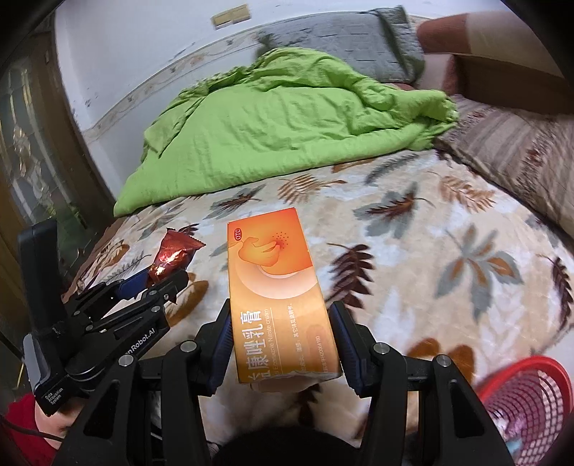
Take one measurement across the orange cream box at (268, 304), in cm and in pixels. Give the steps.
Actual size ≈ 4.5 cm
Endpoints: (231, 313), (321, 293)
Size in the image = √((321 - 231)² + (313 - 293)²) = 92 px
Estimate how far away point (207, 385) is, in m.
0.06
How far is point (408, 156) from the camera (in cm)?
48.1
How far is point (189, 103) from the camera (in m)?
0.63
